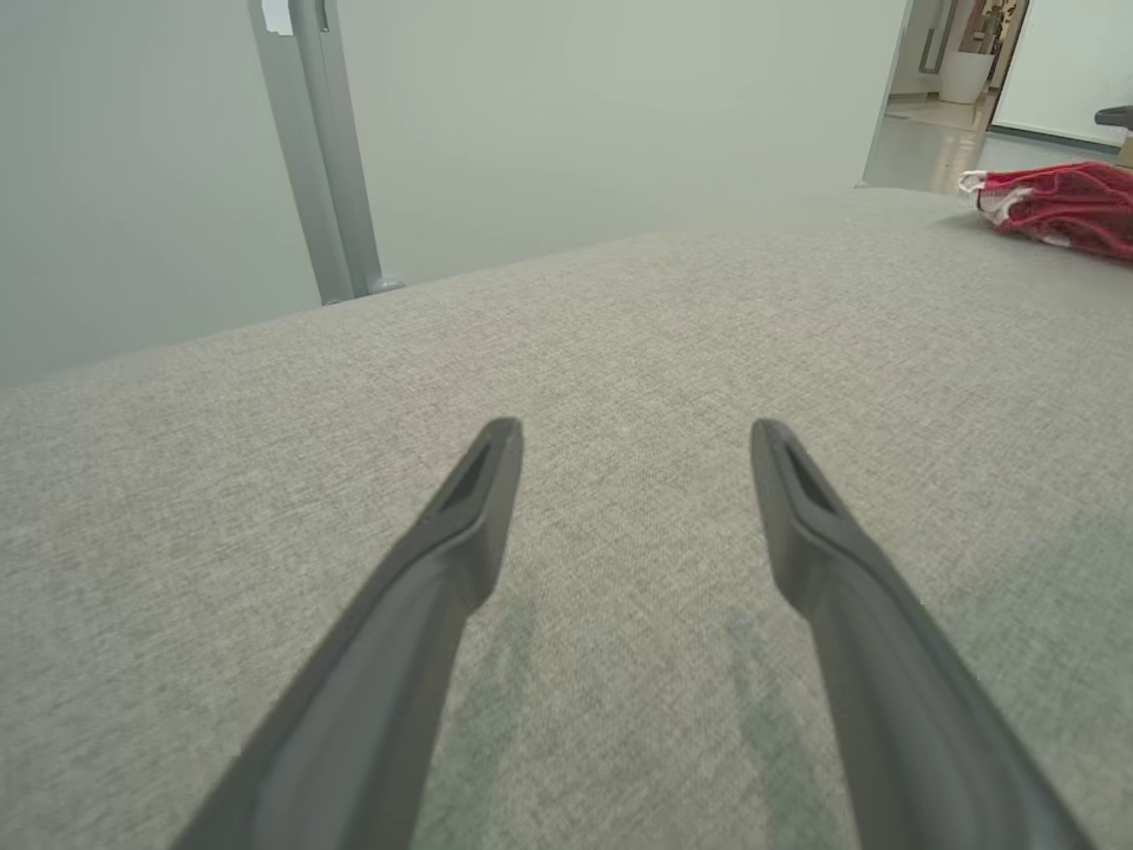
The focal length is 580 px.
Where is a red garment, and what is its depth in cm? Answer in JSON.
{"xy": [1082, 204], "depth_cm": 36.4}
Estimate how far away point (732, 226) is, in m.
0.409
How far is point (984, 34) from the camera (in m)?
3.776
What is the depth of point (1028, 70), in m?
3.191
